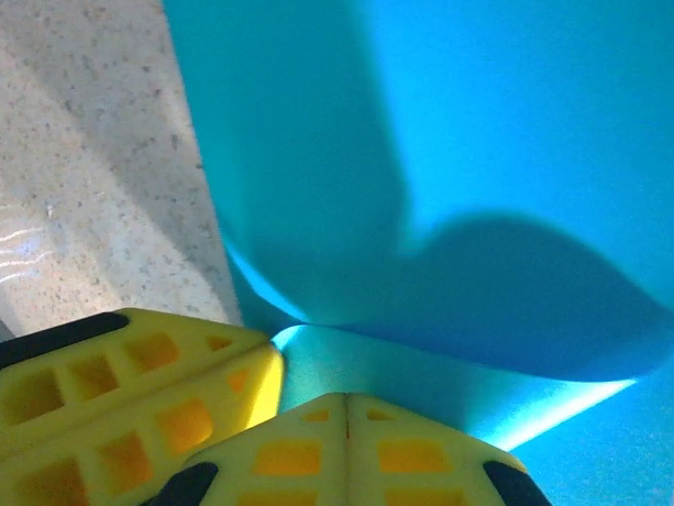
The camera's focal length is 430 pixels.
farther one between the spot at pixel [432, 249] and the spot at pixel [164, 10]: spot at pixel [164, 10]
the spot at pixel [34, 424] z distance from camera (mm): 81
the spot at pixel [176, 57] observed depth (mm): 110
larger camera distance the spot at pixel [549, 466] or the spot at pixel [272, 119]: spot at pixel [272, 119]
estimated 3D distance, the spot at pixel [34, 424] to the spot at pixel [432, 249] (mm): 82
depth to the spot at pixel [245, 162] (mm): 104
